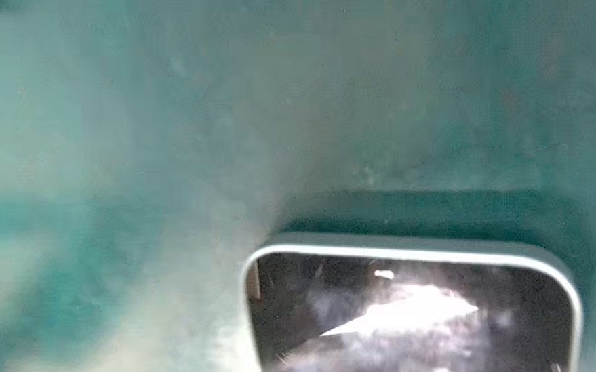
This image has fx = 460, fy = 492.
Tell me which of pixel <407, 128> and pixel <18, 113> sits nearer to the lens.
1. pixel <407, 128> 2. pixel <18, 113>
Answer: 1
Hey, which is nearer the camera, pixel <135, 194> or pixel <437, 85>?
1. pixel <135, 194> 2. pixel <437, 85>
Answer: 2
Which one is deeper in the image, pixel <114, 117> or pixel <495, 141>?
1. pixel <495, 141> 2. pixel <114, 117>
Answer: 2
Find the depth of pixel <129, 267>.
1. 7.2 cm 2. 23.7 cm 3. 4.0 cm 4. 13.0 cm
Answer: 4
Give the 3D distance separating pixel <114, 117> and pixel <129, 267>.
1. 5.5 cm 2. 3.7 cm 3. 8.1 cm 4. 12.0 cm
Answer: 2
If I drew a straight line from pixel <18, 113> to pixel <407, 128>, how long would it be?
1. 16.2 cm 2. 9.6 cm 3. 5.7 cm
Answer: 2
